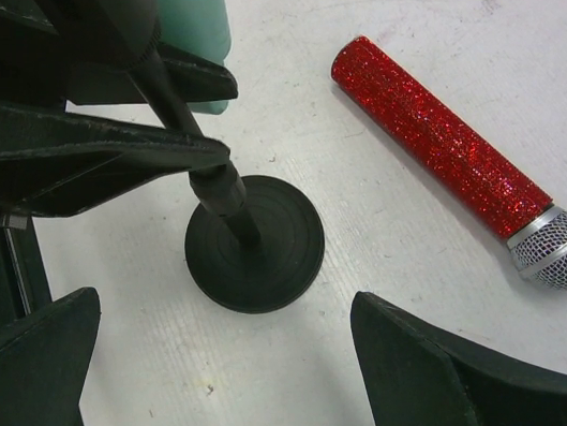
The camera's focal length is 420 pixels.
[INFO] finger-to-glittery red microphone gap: 22.4 cm
